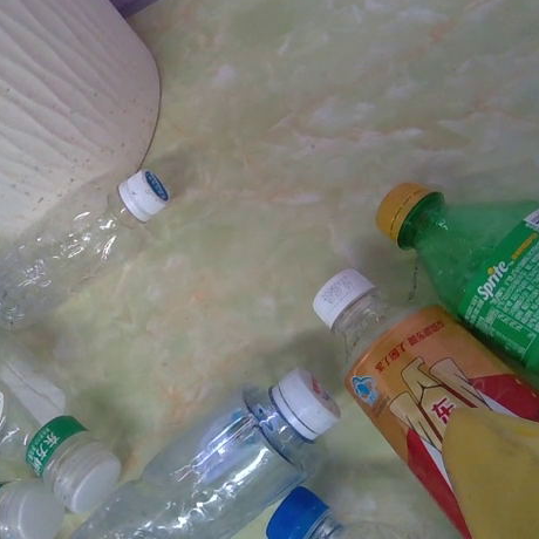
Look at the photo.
(1) Suppose the white cap at (302, 398) gets carried past the green Sprite bottle at (500, 260) to its far side. Would it go left or right across the image?
Solution: right
(2) If the wrist camera were aimed at the white cap at (302, 398), which way should it pan to aim at the green Sprite bottle at (500, 260), right or left?
Solution: right
(3) If the image is covered over from the bottom upward, is the white cap at (302, 398) hidden before the green Sprite bottle at (500, 260)?
Solution: yes
